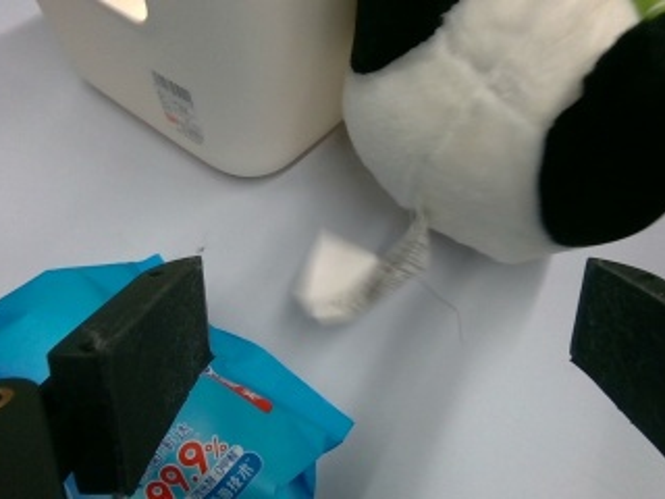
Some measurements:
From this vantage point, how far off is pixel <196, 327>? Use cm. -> Its depth is about 9.2 centimeters.
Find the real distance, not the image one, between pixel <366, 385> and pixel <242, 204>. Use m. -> roughly 0.119 meters
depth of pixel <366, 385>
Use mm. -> I'd estimate 203 millimeters.
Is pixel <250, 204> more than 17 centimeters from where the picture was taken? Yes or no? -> Yes
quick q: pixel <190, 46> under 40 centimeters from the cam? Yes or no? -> Yes
